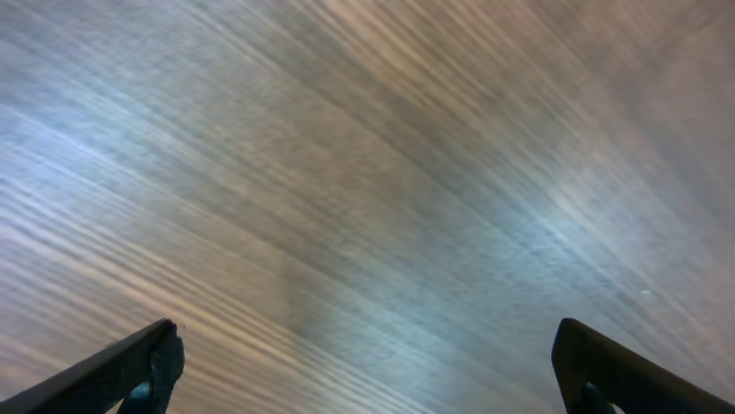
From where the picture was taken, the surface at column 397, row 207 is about 16 cm away.
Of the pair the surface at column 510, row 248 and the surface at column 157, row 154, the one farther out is the surface at column 510, row 248.
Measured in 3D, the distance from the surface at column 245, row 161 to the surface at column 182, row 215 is 4 cm.
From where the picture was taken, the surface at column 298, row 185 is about 15 cm away.
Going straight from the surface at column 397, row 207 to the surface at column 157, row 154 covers 10 cm.
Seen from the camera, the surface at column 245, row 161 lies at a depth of 14 cm.
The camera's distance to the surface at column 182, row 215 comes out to 15 cm.
